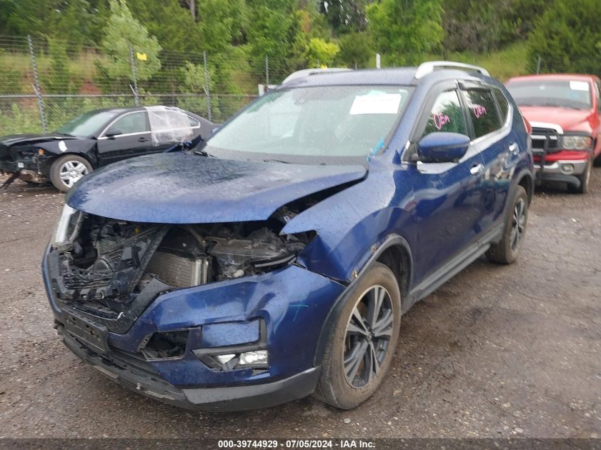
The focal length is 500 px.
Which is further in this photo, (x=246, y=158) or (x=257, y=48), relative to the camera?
(x=257, y=48)

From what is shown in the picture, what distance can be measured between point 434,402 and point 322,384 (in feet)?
2.52

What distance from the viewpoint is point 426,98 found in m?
3.48

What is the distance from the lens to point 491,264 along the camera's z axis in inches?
203

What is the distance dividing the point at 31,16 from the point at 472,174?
3068 cm

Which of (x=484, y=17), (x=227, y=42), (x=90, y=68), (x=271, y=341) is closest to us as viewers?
(x=271, y=341)

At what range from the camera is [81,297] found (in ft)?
8.27

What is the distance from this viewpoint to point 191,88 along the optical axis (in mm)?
17835

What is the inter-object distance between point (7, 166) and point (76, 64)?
8805 mm

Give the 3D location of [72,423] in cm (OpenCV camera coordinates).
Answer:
(-122, 106, 267)

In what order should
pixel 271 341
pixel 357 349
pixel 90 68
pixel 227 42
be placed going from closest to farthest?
pixel 271 341
pixel 357 349
pixel 90 68
pixel 227 42

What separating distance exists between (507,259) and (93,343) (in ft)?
13.2

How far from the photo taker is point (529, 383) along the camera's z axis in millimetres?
3059

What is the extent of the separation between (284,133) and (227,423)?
204 centimetres

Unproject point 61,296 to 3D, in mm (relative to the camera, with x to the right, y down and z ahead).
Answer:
(-1247, 371, 2596)

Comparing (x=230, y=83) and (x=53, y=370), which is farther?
(x=230, y=83)

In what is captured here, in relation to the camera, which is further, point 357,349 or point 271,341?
point 357,349

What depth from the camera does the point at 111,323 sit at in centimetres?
238

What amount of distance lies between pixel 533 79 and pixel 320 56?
17306 millimetres

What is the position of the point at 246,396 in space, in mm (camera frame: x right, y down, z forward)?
(-248, 795, 2299)

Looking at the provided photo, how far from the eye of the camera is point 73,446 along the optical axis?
8.16 feet

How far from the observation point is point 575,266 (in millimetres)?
5145

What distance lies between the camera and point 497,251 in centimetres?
494
